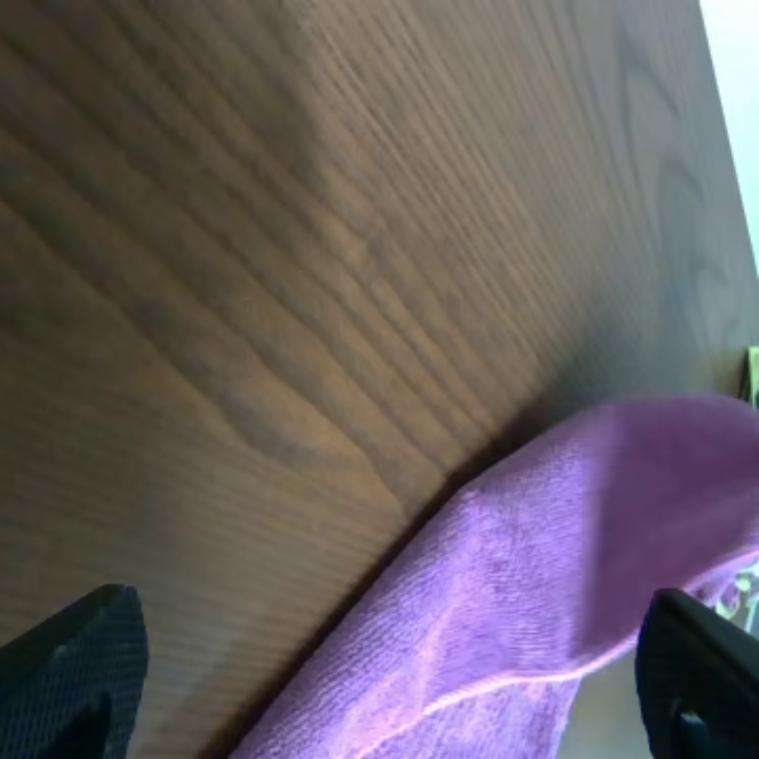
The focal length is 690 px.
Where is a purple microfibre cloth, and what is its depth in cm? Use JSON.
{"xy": [635, 507], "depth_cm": 27.6}
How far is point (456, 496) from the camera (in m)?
0.265
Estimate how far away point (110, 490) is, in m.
0.155
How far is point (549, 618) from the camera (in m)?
0.268
